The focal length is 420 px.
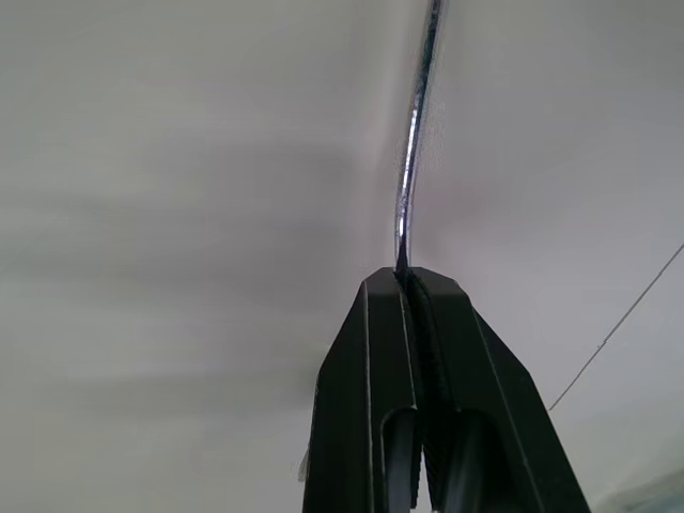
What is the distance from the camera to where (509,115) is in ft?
0.34

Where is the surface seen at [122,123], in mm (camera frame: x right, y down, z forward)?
(-42, -26, 82)

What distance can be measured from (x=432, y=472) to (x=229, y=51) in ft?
0.28

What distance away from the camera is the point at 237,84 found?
0.08m

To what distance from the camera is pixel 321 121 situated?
94 mm

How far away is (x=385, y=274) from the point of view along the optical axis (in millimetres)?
90

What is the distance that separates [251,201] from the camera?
0.322 feet

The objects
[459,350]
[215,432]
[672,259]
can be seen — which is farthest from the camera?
[672,259]

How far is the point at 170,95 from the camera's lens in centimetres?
8.2

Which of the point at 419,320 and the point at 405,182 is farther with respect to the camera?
the point at 405,182

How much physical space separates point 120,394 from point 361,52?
0.349ft

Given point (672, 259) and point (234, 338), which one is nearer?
point (234, 338)

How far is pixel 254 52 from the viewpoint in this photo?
0.271ft

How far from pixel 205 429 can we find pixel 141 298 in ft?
0.16

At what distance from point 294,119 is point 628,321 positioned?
19.2 centimetres

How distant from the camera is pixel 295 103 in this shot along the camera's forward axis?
0.295 ft

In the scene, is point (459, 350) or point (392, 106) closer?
point (459, 350)

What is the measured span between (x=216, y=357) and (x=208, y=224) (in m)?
0.04

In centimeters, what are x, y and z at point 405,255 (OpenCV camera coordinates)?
(1.8, 0.0, 11.1)

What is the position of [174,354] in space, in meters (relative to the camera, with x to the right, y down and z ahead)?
(-0.043, 0.026, 0.113)

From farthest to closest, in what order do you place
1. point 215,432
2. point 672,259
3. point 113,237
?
point 672,259 → point 215,432 → point 113,237

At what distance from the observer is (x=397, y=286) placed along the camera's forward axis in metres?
0.08

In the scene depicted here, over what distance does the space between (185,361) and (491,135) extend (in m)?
0.10
